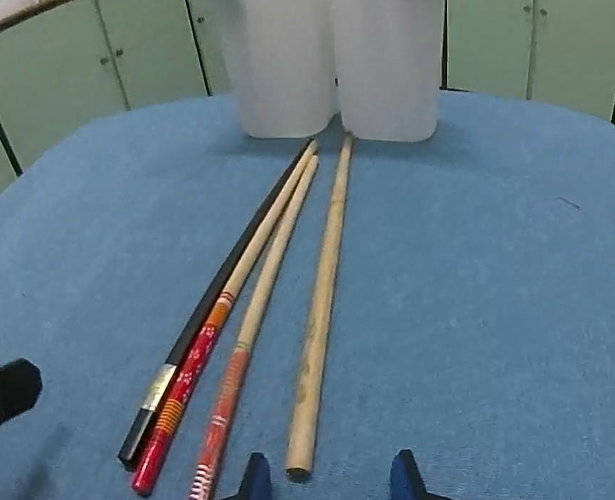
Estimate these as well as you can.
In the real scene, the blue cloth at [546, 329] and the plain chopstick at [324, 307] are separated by 8.7 centimeters, point to point.
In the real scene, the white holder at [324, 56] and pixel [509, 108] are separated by 17.1 centimeters, point to point.
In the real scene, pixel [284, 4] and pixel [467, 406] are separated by 24.5 centimeters, point to point.
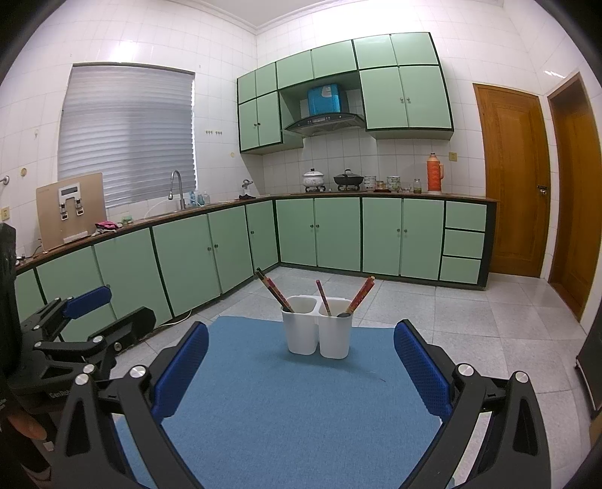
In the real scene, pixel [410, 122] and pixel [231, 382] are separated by 209.7 centimeters, point to point.
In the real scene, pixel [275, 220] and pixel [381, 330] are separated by 203.8 centimeters, point to point.
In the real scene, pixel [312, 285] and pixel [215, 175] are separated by 156.9 centimeters, point to point.
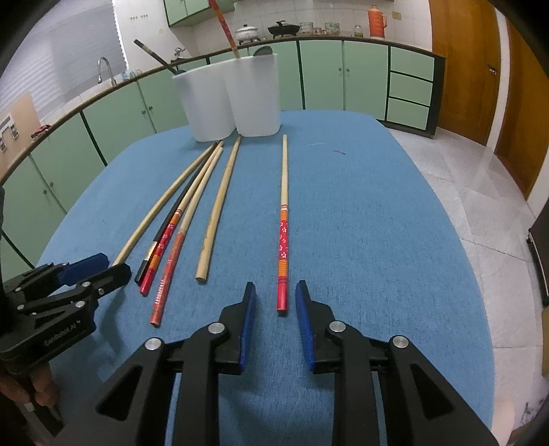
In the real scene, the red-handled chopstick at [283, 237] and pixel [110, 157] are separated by 153.6 centimeters, point to point.
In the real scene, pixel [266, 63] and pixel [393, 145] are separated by 19.9 centimeters, point to point.
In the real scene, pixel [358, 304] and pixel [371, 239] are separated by 5.2 centimeters, point to point.
